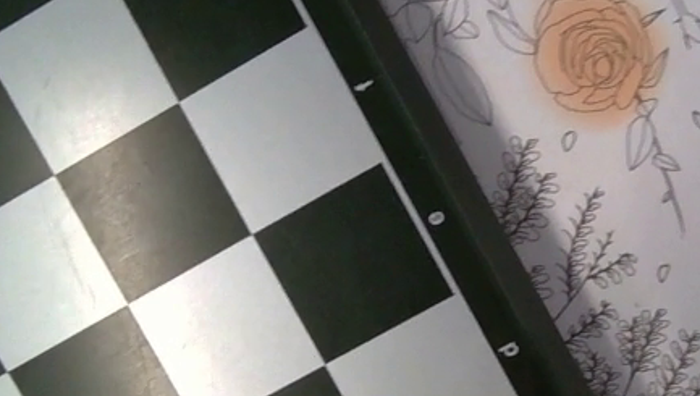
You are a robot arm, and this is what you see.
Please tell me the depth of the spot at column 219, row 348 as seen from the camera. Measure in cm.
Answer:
It's about 15.5 centimeters away.
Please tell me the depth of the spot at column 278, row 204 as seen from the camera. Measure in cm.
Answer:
It's about 15.3 centimeters away.
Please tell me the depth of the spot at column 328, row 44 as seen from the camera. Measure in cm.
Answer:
It's about 15.0 centimeters away.
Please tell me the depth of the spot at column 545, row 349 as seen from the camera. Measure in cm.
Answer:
It's about 13.9 centimeters away.
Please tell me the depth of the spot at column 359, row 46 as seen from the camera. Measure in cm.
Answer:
It's about 14.9 centimeters away.
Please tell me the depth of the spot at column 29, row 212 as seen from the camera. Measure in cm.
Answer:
It's about 16.5 centimeters away.
